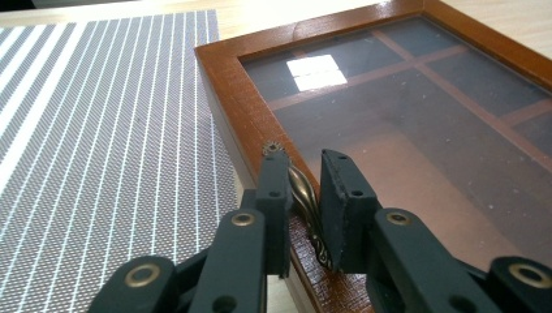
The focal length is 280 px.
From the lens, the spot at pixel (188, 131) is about two hundred eighteen millimetres away.
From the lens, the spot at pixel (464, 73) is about one hundred seventy-six millimetres away.
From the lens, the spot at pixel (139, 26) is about three hundred twenty-two millimetres away.
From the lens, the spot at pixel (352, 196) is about seventy-two millimetres away.
